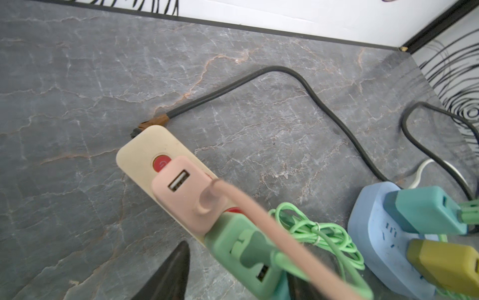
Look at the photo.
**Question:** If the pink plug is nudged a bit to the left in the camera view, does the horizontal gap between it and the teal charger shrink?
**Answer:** No.

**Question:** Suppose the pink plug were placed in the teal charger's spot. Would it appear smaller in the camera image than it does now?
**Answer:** Yes.

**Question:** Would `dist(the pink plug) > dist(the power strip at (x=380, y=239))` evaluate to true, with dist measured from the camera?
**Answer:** No.

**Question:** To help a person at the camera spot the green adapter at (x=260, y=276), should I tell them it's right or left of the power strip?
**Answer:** Left.

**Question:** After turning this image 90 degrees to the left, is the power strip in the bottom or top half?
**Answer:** Top.

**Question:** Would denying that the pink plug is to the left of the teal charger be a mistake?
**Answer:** Yes.

